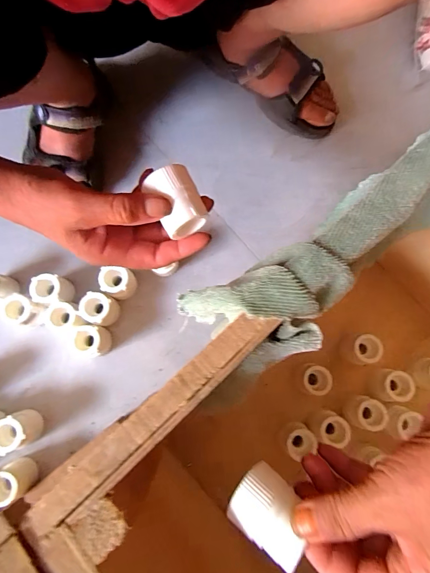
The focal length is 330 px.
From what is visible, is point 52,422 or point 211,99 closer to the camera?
point 52,422

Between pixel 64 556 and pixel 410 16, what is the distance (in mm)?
786

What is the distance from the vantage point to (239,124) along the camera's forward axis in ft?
1.671

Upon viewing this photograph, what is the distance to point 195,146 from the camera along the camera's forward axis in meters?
0.503

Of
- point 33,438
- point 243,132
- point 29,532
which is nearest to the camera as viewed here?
point 29,532

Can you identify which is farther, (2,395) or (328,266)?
(2,395)

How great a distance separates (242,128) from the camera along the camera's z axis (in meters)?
0.509

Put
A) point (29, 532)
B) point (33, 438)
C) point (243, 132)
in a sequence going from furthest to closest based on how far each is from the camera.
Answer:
point (243, 132) → point (33, 438) → point (29, 532)

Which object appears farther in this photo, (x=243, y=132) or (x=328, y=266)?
(x=243, y=132)

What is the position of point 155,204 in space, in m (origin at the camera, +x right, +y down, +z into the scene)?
(-0.041, -0.057, 0.227)

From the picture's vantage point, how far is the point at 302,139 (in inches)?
20.01

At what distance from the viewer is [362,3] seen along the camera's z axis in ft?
0.675

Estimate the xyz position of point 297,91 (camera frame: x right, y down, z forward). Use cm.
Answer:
(11.8, -28.0, 46.5)

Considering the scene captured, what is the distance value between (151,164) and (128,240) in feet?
0.912

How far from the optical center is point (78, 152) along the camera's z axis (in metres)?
0.434

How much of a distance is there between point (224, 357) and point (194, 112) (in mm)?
451

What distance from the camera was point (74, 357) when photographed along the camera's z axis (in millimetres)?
430

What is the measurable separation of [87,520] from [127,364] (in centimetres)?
27.6

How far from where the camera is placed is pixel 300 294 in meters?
0.191

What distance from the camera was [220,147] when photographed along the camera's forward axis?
1.661ft

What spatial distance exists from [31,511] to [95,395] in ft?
0.868

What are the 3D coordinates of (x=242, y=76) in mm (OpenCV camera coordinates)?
(39, -297, 456)

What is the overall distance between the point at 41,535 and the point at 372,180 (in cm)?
35.5
